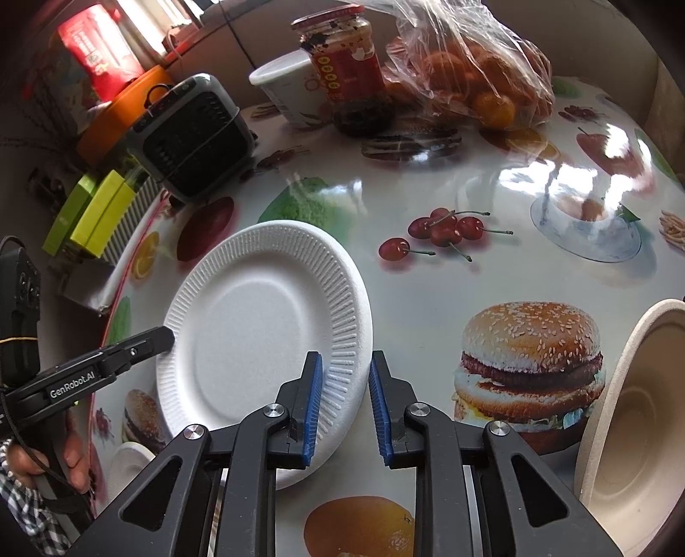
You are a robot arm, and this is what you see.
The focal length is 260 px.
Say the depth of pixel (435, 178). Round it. 7 inches
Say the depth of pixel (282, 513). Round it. 4 inches
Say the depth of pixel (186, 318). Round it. 7 inches
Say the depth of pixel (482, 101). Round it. 6 inches
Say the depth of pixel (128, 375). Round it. 8 inches
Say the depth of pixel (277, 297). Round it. 7 inches
